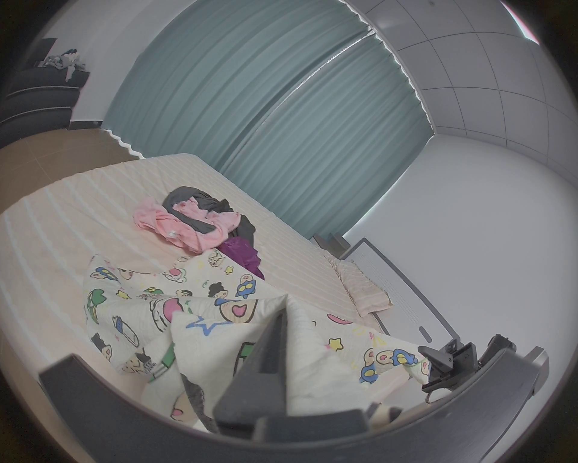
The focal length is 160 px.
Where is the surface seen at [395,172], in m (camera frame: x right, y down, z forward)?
(1.463, -0.809, 1.790)

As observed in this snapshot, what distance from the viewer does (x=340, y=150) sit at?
1.534 m

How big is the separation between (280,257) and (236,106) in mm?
1387

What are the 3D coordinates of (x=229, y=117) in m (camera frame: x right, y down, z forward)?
(-0.539, -1.055, 1.189)

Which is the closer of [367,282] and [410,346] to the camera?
[410,346]

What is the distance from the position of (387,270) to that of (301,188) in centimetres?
124.3

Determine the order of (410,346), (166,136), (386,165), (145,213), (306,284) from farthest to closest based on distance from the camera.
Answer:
(386,165)
(166,136)
(306,284)
(145,213)
(410,346)

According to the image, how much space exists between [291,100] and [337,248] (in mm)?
1786

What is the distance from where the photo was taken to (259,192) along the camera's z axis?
160.4 centimetres

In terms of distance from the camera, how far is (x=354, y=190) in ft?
5.983

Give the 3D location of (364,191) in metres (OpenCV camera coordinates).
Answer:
(0.989, -0.517, 1.860)

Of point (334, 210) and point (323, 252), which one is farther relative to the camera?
point (334, 210)

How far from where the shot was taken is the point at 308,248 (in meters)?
1.408

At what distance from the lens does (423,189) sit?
146.1 cm

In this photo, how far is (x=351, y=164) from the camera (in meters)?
1.637

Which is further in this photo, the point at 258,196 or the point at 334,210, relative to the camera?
the point at 334,210

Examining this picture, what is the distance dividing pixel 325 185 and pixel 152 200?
5.354 feet

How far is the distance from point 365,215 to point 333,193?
0.623 m

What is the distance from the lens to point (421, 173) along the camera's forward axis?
1.569m

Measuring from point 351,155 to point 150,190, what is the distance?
5.940 ft

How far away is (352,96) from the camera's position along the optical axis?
1245 millimetres

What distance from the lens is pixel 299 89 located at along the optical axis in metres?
1.159

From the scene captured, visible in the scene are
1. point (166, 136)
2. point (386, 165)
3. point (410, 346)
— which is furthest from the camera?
point (386, 165)
